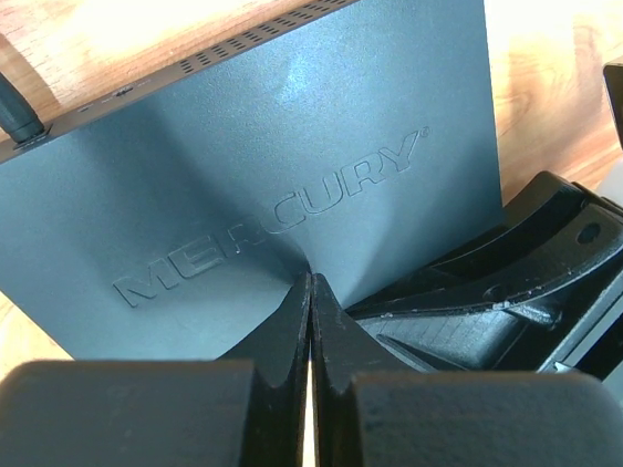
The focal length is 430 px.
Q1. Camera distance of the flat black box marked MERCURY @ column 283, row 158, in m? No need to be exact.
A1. Roughly 0.13 meters.

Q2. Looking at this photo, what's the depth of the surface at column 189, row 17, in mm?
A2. I'd say 122 millimeters.

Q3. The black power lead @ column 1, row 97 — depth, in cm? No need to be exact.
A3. Roughly 10 centimeters from the viewpoint.

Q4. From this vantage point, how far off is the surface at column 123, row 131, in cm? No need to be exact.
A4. That's 11 centimeters.

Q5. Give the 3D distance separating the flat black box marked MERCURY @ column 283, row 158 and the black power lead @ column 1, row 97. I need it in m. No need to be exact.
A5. Looks like 0.07 meters.

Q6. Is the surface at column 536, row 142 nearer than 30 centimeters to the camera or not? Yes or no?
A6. yes

